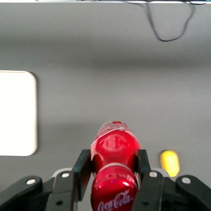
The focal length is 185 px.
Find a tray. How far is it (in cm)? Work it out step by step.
Position in the image: (0, 112)
Opposite edges: (2, 70), (2, 155)
Size in the image = 155 − 70 = 85 px
Actual size ≈ 26.8 cm
Depth = focal length × actual size ÷ size in the image = 185 × 26.8 ÷ 85 = 58.3 cm
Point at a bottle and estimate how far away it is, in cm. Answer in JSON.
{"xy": [114, 150], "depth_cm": 14.1}
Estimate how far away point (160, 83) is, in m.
0.580
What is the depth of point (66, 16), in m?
0.556
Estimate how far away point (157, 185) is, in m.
0.096
